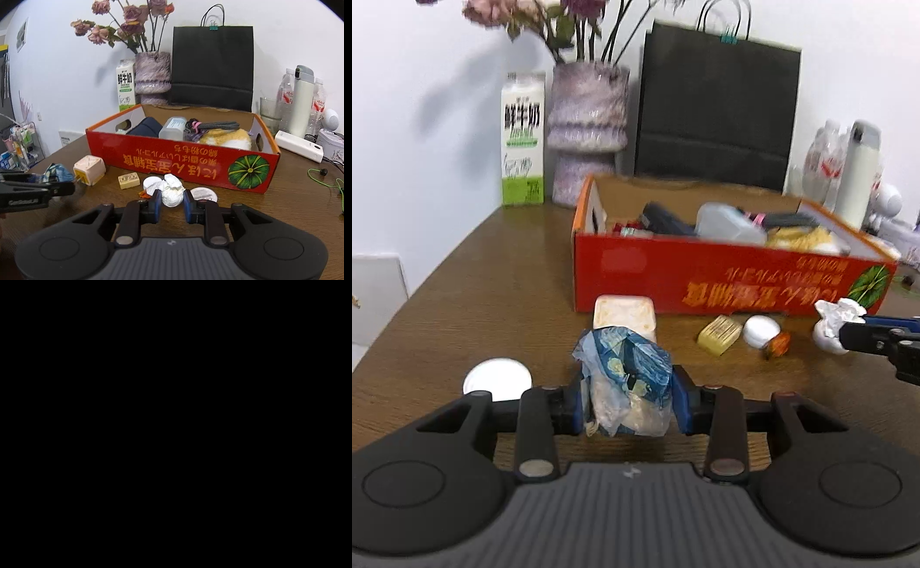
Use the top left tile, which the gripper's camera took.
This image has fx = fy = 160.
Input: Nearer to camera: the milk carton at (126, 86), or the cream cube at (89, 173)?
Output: The cream cube
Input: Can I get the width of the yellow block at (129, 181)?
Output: 3.2 cm
